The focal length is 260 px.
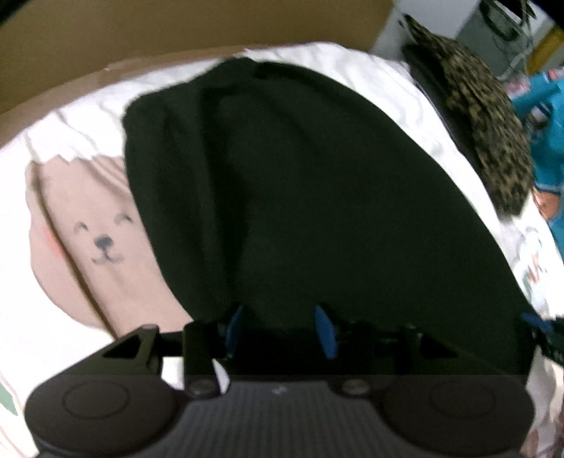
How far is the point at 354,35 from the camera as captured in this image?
28.8 centimetres

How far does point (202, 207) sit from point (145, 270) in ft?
0.19

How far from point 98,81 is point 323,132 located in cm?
31.4

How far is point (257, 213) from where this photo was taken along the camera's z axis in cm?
16.0

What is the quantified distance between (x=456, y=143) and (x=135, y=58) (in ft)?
1.46

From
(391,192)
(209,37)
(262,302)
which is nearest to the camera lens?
(262,302)

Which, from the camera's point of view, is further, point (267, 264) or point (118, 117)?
point (118, 117)

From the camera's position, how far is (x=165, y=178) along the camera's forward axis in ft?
0.50

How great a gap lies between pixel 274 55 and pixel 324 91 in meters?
0.11

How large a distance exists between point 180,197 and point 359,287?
124 millimetres

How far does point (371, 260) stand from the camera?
0.538 feet

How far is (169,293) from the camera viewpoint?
158 millimetres

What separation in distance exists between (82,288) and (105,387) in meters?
0.13

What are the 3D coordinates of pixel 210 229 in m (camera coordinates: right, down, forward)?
(-0.039, -0.011, 0.148)

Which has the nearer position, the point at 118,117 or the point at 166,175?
the point at 166,175

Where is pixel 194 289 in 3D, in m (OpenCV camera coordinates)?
(-0.047, 0.023, 0.140)

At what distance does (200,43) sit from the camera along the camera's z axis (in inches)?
10.55

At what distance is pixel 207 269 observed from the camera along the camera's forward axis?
5.60 inches

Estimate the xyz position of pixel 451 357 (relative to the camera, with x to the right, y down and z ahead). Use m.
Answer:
(0.059, 0.037, 0.069)

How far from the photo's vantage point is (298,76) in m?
0.20

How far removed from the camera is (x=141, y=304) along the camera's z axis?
0.496 ft

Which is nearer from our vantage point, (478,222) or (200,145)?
(200,145)

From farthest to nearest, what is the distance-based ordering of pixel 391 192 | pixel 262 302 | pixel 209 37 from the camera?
pixel 209 37
pixel 391 192
pixel 262 302
